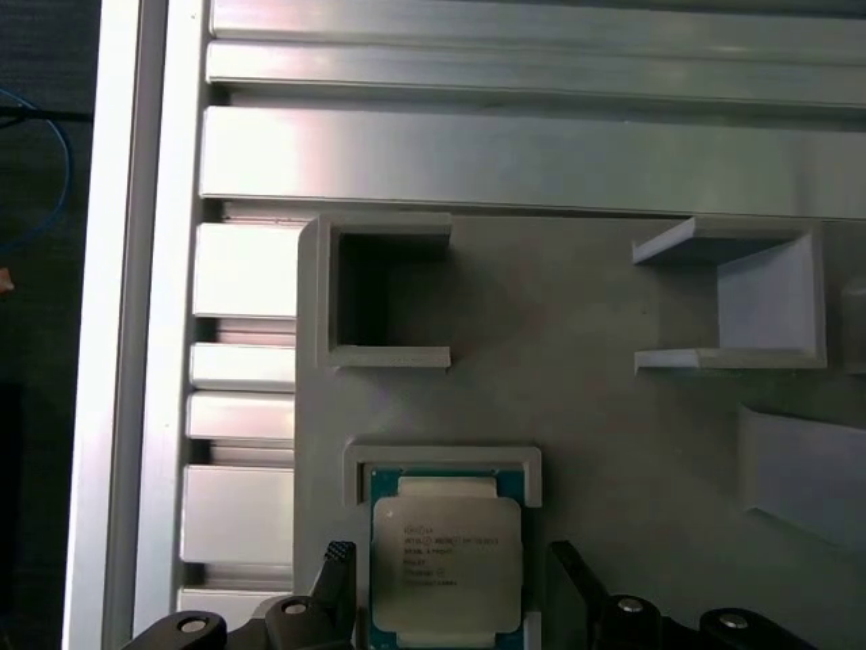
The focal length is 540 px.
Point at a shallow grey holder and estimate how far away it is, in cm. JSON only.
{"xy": [767, 264], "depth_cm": 14.6}
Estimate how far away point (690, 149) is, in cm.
17.9
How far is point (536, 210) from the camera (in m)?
0.178
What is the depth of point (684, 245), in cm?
14.4
